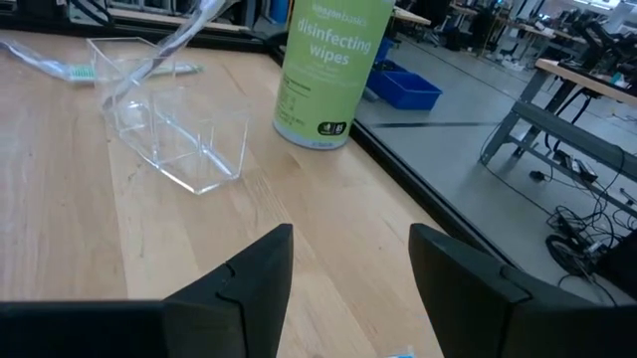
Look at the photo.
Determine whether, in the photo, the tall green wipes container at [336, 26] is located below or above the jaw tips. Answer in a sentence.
In the photo, the tall green wipes container at [336, 26] is above the jaw tips.
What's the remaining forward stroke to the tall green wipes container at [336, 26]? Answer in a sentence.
Along the gripper's pointing direction, the tall green wipes container at [336, 26] lies ahead of the fingertips by 0.260m.
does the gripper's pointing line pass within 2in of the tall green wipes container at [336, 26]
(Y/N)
N
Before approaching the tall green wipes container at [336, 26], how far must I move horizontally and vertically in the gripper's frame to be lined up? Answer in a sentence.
The sideways and vertical offset from the gripper's axis to the tall green wipes container at [336, 26] is 0.006m right and 0.088m up.
